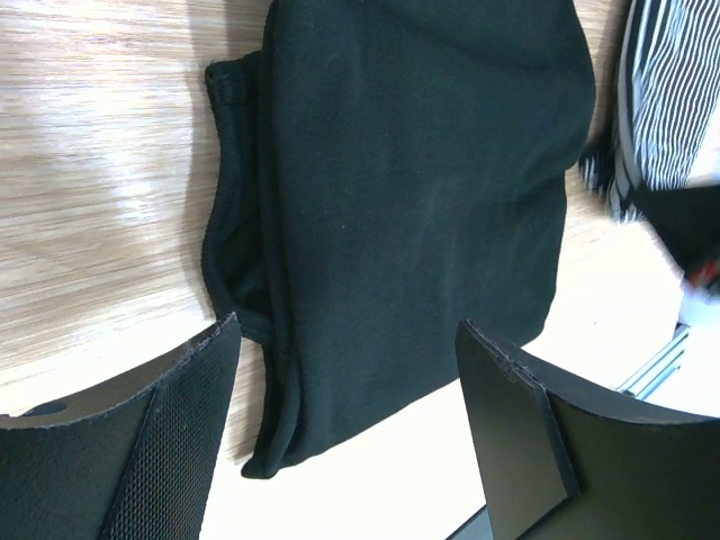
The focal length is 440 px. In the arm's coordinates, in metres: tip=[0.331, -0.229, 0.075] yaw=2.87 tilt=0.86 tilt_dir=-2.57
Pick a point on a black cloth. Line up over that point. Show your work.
Black cloth: at (401, 137)
Spot straight below the gripper: (298, 299)
Error right in the picture ~ 0.048 m
Error up in the picture ~ 0.062 m
Picture right, in the arm's axes = (cos(yaw), sin(yaw)) = (cos(2.87), sin(2.87)) = (-0.963, 0.268)
Picture up, in the arm's axes = (-sin(yaw), cos(yaw)) = (-0.268, -0.963)
Move = error right * picture right + error up * picture up = 0.048 * (-0.963, 0.268) + 0.062 * (-0.268, -0.963) = (-0.063, -0.047) m
Target = tip + move = (0.331, -0.229) + (-0.063, -0.047) = (0.268, -0.276) m
Distance to move = sqrt((-0.063)**2 + (-0.047)**2) = 0.079 m
Lined up before the move (within 0.02 m)? 0.079 >= 0.02, so no
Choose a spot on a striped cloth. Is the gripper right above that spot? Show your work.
Striped cloth: at (658, 145)
Spot straight below the gripper: (298, 299)
Error right in the picture ~ 0.326 m
Error up in the picture ~ 0.062 m
Picture right, in the arm's axes = (cos(yaw), sin(yaw)) = (cos(2.87), sin(2.87)) = (-0.963, 0.268)
Picture up, in the arm's axes = (-sin(yaw), cos(yaw)) = (-0.268, -0.963)
Move = error right * picture right + error up * picture up = 0.326 * (-0.963, 0.268) + 0.062 * (-0.268, -0.963) = (-0.331, 0.028) m
Target = tip + move = (0.331, -0.229) + (-0.331, 0.028) = (0.000, -0.201) m
Distance to move = sqrt((-0.331)**2 + 0.028**2) = 0.332 m
Lined up (within 0.02 m)? 0.332 >= 0.02, so no
